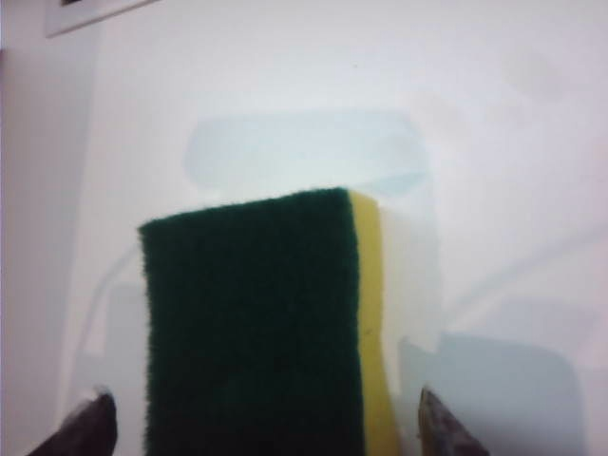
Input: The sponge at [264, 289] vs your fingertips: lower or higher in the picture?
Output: Higher
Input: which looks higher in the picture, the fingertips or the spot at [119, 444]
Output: The fingertips
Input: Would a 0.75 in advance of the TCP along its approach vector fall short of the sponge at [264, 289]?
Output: Yes
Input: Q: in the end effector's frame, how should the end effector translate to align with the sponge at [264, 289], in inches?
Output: 0.2 in to the left, 0.2 in up
